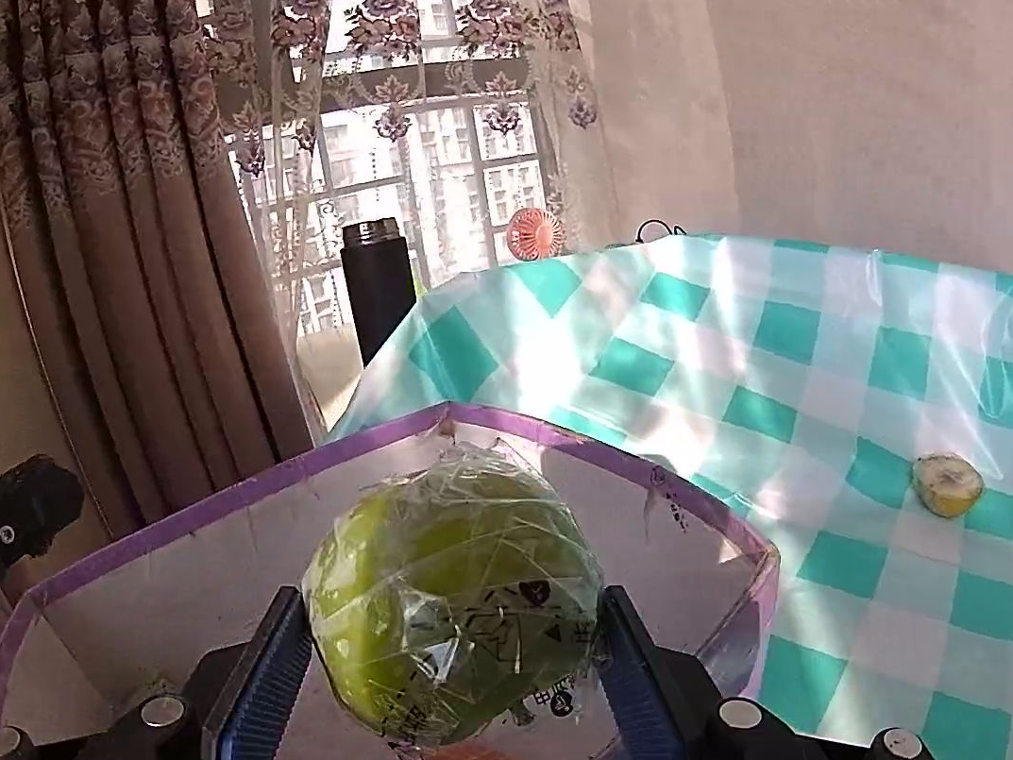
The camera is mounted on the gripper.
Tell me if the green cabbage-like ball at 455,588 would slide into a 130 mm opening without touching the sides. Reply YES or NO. YES
